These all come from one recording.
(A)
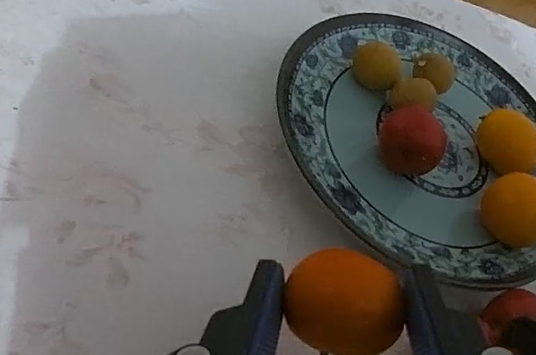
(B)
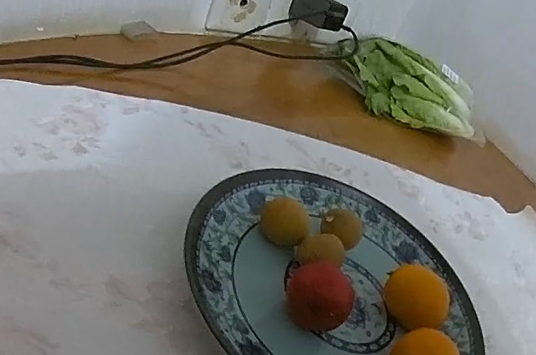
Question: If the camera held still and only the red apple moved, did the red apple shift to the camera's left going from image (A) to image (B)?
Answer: yes

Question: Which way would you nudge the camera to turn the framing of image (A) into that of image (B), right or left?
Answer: right

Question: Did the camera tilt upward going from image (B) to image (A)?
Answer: no

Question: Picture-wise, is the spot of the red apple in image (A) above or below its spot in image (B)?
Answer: above

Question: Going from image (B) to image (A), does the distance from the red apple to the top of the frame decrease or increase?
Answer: decrease

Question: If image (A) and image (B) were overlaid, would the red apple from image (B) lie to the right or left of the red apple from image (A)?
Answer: left

